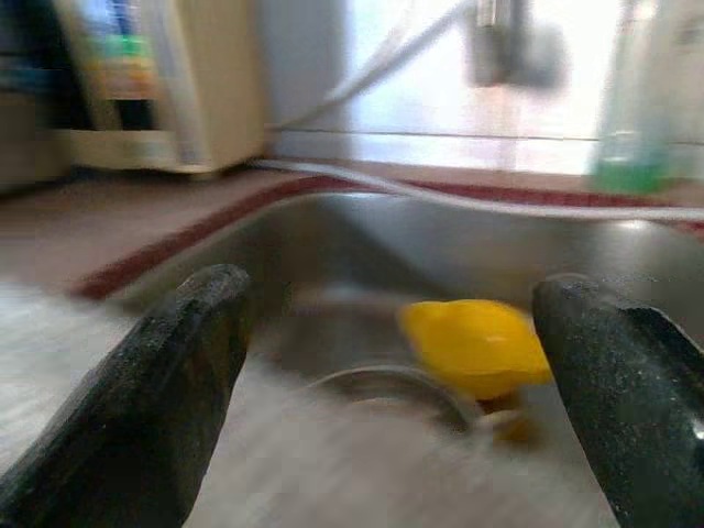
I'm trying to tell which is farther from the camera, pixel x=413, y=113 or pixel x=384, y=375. pixel x=413, y=113
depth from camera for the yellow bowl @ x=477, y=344 about 42.3cm
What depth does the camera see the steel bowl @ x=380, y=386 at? about 37.9cm
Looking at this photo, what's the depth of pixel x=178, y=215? about 41.6cm
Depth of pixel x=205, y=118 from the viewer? about 45.5cm
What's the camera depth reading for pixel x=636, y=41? about 36.2cm
